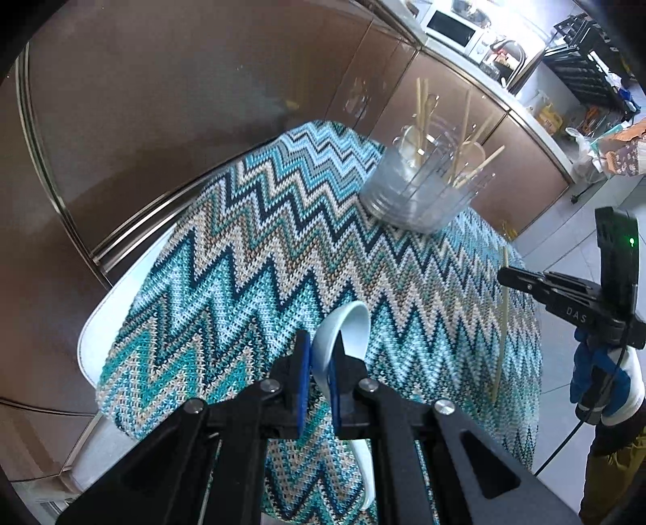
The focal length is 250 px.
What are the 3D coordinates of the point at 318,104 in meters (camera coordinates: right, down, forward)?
(-0.002, -0.360, 0.445)

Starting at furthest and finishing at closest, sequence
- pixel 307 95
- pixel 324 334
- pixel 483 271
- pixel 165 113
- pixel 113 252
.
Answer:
pixel 307 95 → pixel 483 271 → pixel 113 252 → pixel 165 113 → pixel 324 334

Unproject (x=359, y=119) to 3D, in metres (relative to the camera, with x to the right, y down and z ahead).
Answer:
(0.147, -0.547, 0.762)

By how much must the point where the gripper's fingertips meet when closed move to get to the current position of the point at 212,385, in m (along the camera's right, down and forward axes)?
(-0.077, 0.047, 0.023)

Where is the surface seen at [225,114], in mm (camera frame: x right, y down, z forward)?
(-121, -202, 255)

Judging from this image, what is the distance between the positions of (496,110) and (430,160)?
35.76 inches

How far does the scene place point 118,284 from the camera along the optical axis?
0.17 metres

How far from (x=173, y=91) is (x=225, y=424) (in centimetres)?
27.0

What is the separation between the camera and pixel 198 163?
282 millimetres

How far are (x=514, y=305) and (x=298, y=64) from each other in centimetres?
54.9

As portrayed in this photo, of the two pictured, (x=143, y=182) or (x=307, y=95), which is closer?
(x=143, y=182)

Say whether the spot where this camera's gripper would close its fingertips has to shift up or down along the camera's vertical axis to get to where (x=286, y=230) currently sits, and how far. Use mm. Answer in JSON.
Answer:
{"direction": "up", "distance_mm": 77}

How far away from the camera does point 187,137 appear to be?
231 mm

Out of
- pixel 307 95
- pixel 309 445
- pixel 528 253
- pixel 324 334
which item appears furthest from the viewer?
pixel 528 253

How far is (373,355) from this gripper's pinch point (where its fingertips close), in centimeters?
10.3

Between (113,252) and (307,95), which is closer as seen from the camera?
(113,252)

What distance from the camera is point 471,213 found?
0.45 m

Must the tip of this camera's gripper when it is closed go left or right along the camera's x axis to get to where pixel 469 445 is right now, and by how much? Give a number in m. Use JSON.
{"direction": "right", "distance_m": 0.043}

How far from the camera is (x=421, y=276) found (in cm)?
28.7

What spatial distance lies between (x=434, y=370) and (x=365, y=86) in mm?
720

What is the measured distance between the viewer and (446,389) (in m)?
0.21

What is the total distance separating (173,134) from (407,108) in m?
1.02

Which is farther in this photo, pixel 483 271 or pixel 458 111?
pixel 458 111

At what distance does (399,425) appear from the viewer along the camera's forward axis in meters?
0.06

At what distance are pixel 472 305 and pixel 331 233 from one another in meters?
0.22

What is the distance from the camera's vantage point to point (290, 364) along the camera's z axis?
9.5 centimetres

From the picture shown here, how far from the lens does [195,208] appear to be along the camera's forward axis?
21.7cm
